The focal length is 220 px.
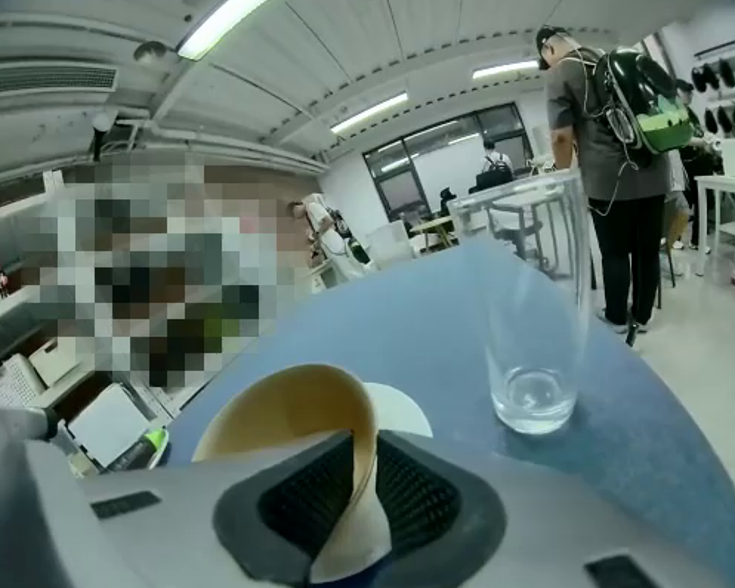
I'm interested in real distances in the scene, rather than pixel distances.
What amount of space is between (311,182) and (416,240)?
254.6 cm

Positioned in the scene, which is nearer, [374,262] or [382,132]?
[374,262]

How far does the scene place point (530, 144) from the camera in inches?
138.24

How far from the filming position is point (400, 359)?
23.7cm

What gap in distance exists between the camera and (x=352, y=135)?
4.255 m

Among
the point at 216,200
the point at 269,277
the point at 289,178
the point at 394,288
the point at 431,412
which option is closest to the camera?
the point at 431,412

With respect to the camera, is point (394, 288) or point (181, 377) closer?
point (394, 288)

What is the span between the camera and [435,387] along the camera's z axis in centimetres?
17.7

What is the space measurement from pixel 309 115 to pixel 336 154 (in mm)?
2113

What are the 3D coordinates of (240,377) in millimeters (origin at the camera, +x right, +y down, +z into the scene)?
(-231, 147, 353)

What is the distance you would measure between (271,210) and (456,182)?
3.706 meters

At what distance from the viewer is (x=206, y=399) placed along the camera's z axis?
0.318 meters

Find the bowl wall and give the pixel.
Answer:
(284, 409)

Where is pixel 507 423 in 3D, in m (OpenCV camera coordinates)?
(0.092, 0.082, 0.115)

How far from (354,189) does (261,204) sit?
8.356ft

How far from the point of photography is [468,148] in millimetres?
4052

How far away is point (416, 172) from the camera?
4553 millimetres

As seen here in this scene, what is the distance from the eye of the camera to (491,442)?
117 mm
